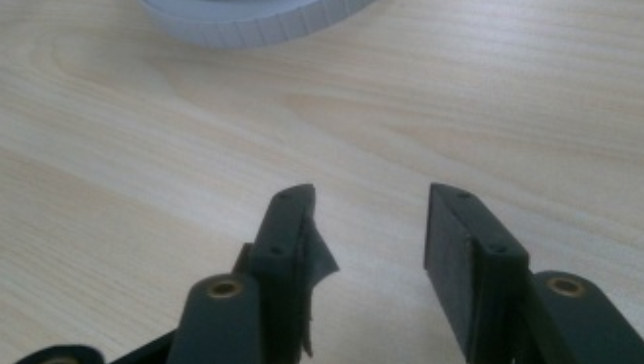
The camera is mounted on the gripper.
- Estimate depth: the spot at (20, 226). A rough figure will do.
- around 18 centimetres
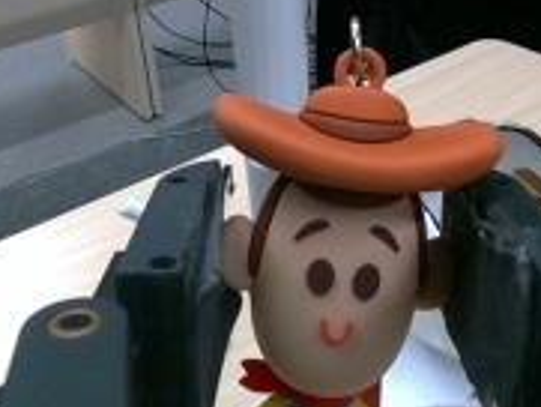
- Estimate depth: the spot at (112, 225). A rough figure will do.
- around 47 centimetres
